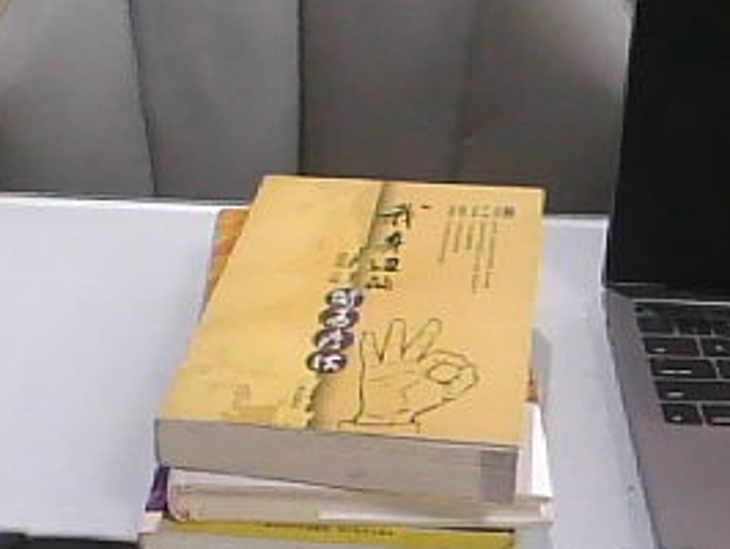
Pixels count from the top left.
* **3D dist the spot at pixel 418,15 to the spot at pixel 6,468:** 556 millimetres.
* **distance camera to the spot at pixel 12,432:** 616 millimetres.
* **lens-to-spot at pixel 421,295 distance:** 601 millimetres.
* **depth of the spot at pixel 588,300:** 728 millimetres.
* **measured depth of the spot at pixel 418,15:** 1031 millimetres.
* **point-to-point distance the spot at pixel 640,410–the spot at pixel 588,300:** 110 millimetres.
